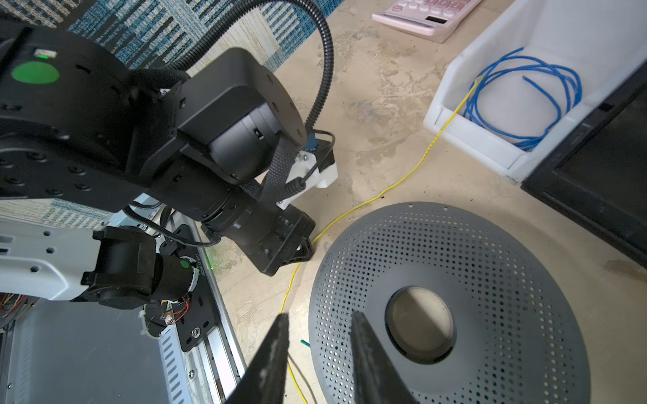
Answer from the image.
Which vertical edge of the picture, right or left, is nearest to the white bin seen at (587,35)? Return JSON.
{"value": "right"}
To keep a napkin apart from the white bin seen at (587,35), which side of the photo, left or right, should it be placed on? Return JSON.
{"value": "left"}
